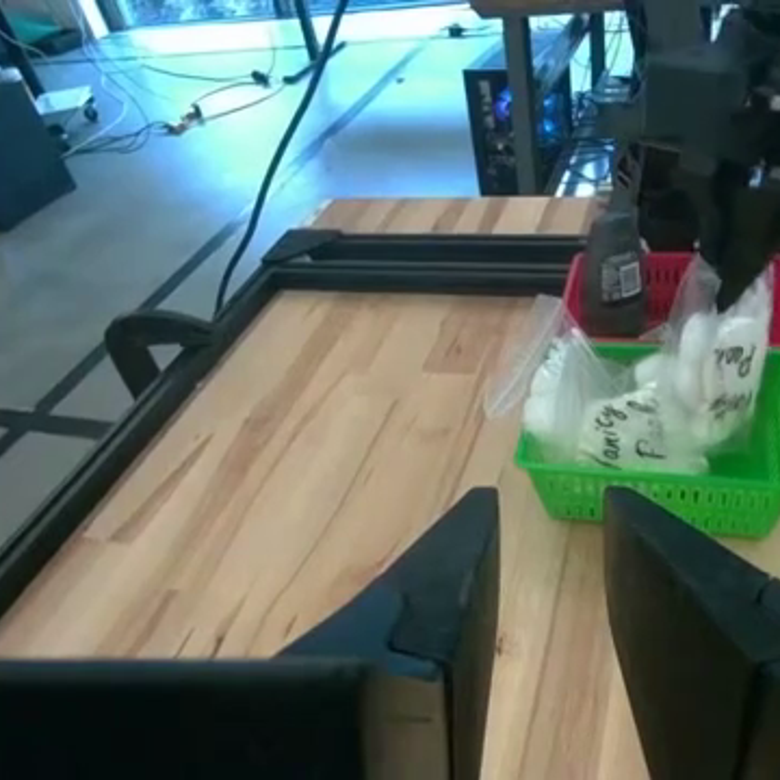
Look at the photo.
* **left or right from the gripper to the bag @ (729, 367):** right
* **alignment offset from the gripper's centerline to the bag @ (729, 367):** 114 millimetres right, 58 millimetres down
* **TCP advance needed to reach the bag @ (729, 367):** 264 millimetres
